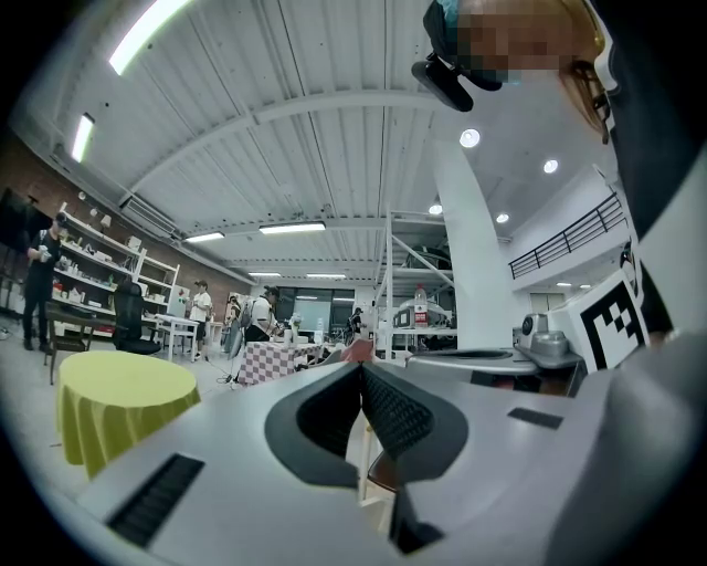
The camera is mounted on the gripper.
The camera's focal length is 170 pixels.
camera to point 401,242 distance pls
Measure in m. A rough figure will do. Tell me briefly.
I'd say 1.2 meters.
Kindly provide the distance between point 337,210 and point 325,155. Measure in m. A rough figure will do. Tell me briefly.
Close to 1.0 meters.
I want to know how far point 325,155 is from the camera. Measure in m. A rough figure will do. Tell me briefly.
Looks like 1.7 meters.
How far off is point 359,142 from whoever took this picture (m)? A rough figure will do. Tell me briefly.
Depth: 1.5 meters.
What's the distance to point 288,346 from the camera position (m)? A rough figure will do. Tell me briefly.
That's 1.6 meters.
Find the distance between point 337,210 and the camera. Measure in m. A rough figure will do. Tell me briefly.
It's 2.7 meters away.
